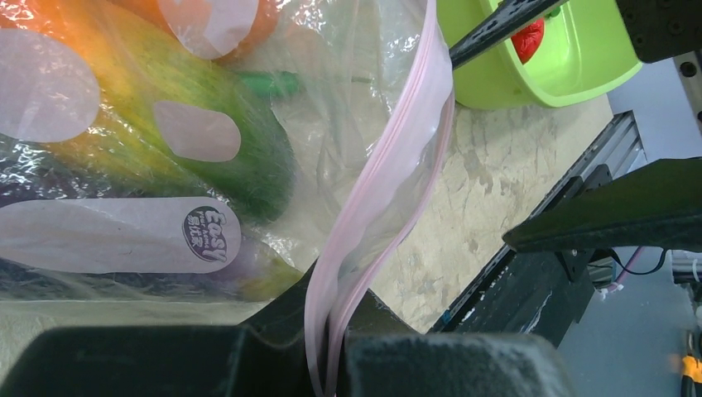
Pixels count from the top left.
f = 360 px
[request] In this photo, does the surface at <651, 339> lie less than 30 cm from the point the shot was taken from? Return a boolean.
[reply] False
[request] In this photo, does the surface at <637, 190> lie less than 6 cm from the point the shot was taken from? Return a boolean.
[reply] False
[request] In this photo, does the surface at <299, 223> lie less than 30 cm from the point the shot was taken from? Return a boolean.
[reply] True
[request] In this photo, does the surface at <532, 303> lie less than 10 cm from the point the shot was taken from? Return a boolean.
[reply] False
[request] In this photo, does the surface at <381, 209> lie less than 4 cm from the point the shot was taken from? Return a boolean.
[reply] False
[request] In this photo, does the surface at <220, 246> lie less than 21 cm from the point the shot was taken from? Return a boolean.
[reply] True
